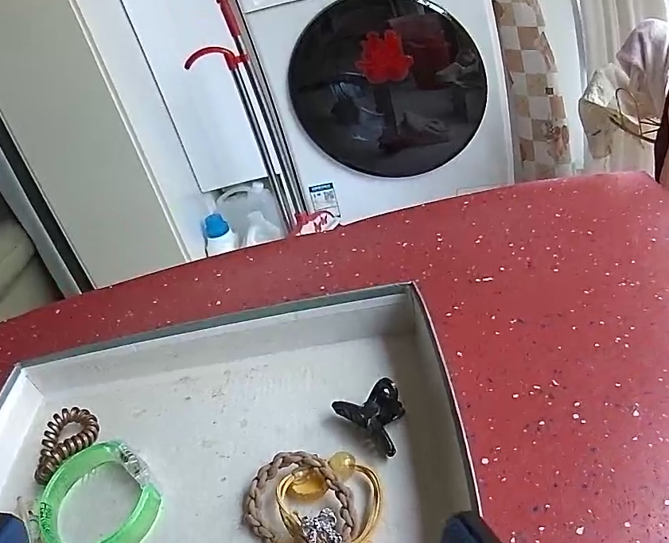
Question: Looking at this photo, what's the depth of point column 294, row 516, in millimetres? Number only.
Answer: 195

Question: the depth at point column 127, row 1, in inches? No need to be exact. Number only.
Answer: 40

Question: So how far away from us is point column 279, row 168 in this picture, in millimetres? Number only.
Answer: 1087

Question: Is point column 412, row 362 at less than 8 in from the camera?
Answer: No.

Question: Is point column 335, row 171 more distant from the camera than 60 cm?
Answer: Yes.

